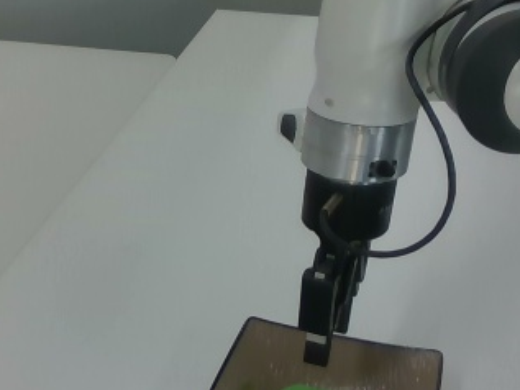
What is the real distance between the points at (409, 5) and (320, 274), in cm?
21.9
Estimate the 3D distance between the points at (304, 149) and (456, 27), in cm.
15.2
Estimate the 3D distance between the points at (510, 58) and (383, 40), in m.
0.100
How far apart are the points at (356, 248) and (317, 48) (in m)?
0.184
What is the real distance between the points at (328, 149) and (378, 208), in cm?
6.7
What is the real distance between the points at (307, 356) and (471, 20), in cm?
31.0
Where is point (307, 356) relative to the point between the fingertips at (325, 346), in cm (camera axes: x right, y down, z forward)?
-2.2, 0.6, -3.8
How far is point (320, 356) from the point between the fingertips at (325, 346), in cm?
4.6
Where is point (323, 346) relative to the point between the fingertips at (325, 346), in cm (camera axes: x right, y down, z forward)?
-0.9, -0.3, -4.5
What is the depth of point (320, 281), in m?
0.808
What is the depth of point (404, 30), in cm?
73.3
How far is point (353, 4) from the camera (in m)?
0.731
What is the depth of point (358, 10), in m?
0.731
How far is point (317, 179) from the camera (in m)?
0.821
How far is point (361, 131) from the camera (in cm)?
76.8
